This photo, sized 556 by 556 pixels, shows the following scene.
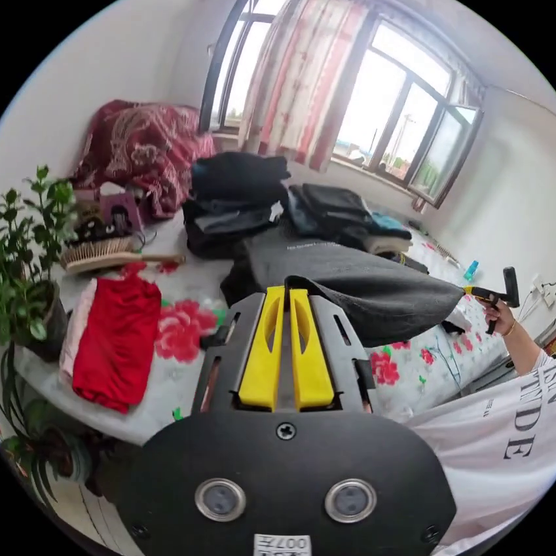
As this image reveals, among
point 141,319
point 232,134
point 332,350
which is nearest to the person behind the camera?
point 332,350

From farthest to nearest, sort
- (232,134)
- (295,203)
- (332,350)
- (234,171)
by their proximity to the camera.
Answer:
(232,134) → (295,203) → (234,171) → (332,350)

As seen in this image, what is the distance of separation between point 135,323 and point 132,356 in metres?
0.09

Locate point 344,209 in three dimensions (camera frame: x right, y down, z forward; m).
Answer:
(0.269, -0.284, 0.694)

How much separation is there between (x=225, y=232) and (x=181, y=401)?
0.57m

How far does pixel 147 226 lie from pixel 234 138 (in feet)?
4.05

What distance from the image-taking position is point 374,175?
1.76 metres

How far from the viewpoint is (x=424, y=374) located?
1.599 feet

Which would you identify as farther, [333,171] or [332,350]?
[333,171]

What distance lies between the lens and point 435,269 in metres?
1.24

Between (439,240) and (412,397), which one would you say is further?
(439,240)

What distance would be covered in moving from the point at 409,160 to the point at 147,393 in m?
3.05

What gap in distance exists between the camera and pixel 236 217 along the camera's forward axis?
69.3 cm

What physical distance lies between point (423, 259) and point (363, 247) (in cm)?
99.6

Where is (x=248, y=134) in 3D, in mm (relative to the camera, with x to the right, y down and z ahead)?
(-270, -1230, 1305)

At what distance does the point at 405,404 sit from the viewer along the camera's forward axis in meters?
0.40

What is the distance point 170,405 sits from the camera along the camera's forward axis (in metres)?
0.32

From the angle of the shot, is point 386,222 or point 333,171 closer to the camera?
point 386,222

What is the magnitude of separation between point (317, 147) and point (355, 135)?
2.101 ft

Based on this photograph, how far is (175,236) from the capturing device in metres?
0.77

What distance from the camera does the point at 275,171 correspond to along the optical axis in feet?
2.15

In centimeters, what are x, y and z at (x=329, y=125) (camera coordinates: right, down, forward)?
(42.5, -136.3, 127.4)

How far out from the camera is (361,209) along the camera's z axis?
2.366ft
